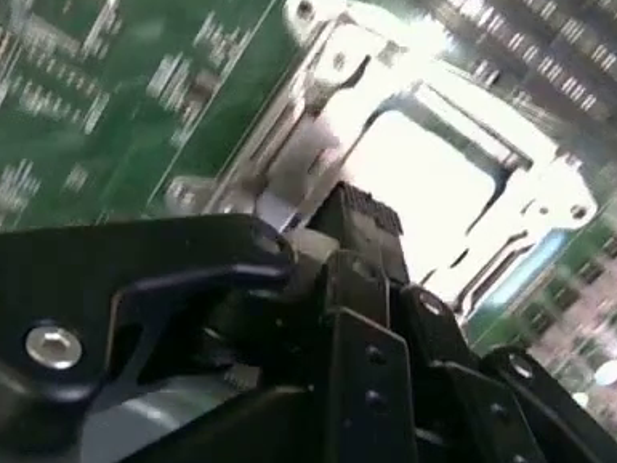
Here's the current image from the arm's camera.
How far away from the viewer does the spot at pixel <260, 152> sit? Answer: Maybe 0.162 m.
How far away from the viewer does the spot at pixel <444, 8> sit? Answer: Maybe 0.154 m.
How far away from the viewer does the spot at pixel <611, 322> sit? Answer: Maybe 0.201 m.
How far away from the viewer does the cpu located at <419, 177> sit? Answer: Maybe 0.166 m.
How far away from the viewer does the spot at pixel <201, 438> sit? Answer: Maybe 0.075 m.
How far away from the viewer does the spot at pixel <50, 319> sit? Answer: Maybe 0.075 m.
